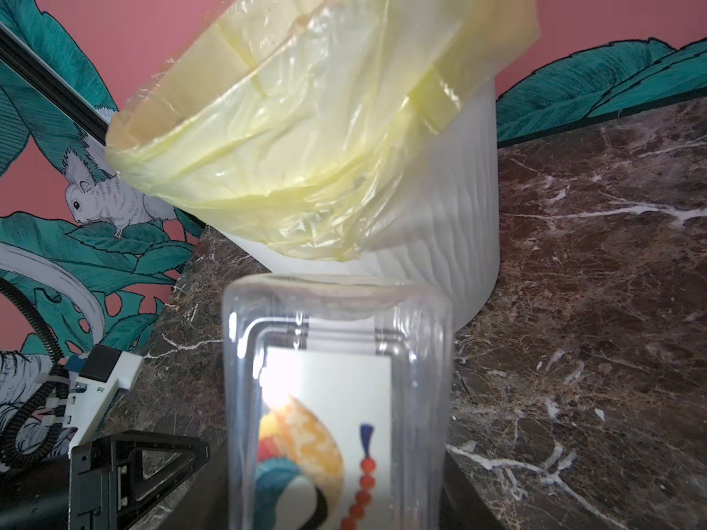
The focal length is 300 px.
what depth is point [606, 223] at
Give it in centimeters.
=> 32.9 centimeters
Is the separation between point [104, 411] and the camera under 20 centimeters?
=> No
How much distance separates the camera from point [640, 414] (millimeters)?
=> 243 millimeters
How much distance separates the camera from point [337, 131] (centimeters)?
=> 12.9 centimeters
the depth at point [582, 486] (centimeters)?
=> 23.4 centimeters
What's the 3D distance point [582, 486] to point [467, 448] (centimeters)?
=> 7.9 centimeters
